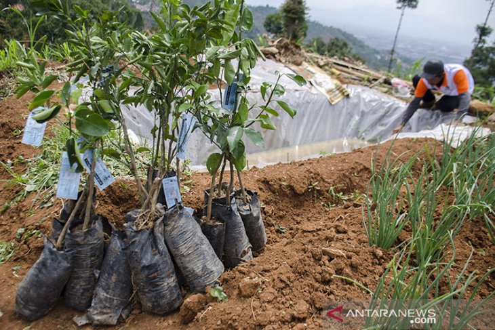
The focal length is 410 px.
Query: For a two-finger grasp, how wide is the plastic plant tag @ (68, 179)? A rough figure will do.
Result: 5 cm
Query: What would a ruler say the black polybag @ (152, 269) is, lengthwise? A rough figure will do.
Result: 24 cm
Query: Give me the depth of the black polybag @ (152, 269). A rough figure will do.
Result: 91 cm
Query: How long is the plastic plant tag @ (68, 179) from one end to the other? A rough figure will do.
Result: 10 cm
